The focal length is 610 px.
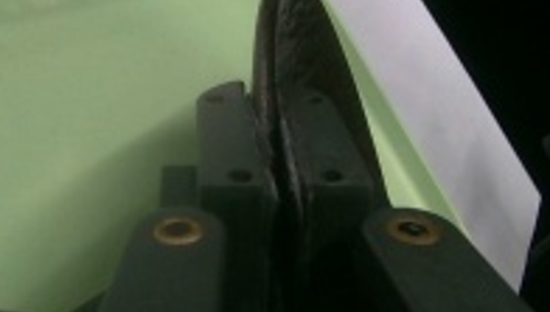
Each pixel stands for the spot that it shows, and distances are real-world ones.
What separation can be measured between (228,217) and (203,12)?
7.26 inches

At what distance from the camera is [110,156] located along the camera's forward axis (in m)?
0.18

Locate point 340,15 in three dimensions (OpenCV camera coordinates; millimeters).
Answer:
(40, -86, 375)

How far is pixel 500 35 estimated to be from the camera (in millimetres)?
1146

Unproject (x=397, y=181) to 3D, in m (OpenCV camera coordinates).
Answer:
(0.063, 0.012, 0.335)

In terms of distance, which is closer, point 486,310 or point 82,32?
point 486,310

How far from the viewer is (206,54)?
241mm

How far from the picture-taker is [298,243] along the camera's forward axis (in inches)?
3.21

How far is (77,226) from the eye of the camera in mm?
163

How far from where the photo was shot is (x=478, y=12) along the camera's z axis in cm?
115.2

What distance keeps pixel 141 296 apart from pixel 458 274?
3.3 centimetres

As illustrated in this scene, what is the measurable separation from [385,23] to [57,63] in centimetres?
29.9

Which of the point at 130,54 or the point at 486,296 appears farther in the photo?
the point at 130,54

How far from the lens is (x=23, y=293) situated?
14.4 cm

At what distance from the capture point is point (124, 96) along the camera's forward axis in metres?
0.19

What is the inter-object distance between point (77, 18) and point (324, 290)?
5.60 inches

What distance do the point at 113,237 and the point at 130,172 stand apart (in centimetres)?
2.3

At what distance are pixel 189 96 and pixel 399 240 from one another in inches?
6.30

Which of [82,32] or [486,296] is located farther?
[82,32]

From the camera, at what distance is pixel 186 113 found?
0.713 ft

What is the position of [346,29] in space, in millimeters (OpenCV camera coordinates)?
(42, -77, 372)
